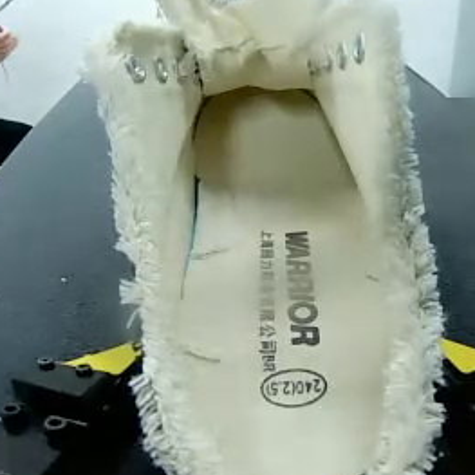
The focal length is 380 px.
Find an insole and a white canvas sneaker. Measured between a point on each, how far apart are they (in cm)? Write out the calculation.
Insole: at (282, 320), depth ≈ 11.1 cm
White canvas sneaker: at (266, 185), depth ≈ 15.6 cm
Offset across the image ≈ 4.4 cm
Depth offset = 15.6 - 11.1 = 4.5 cm
Total distance = √(offset across the image² + depth offset²) = √(4.4² + 4.5²) = 6.3 cm
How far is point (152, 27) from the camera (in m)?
0.121
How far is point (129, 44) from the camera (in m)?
0.102
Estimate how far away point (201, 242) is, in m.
0.135
